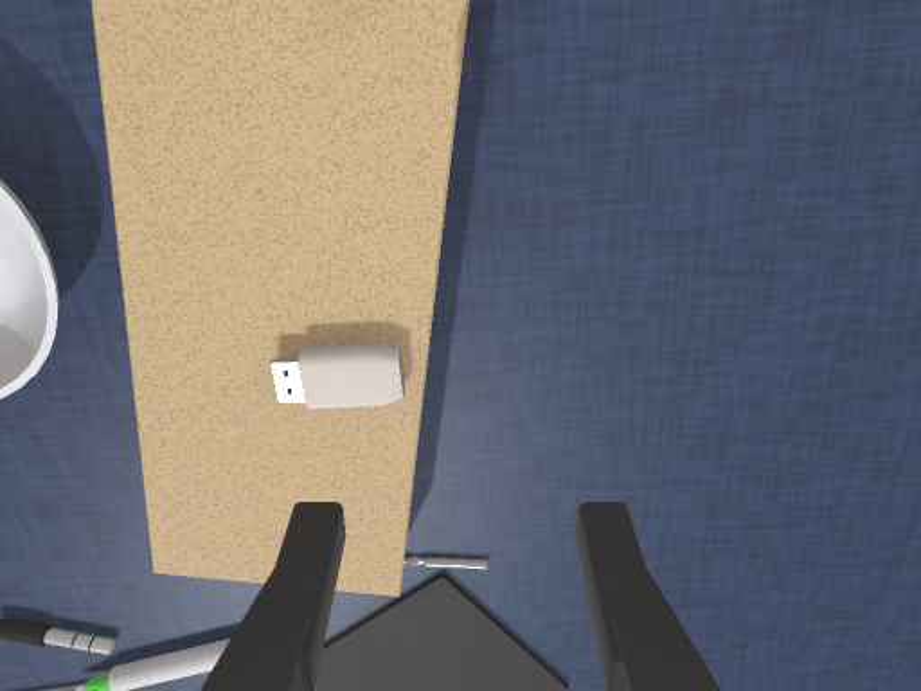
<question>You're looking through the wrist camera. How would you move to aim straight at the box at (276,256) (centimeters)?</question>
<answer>Left: 5.3 cm, up: 2.1 cm</answer>
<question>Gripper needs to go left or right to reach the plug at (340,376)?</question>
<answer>Left</answer>
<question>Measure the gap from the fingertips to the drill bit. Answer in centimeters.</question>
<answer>16.5 cm</answer>
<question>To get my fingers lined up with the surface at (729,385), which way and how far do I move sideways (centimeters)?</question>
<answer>Right: 10.0 cm</answer>
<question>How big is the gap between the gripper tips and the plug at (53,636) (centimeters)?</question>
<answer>26.9 cm</answer>
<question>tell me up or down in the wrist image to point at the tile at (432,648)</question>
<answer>Down</answer>
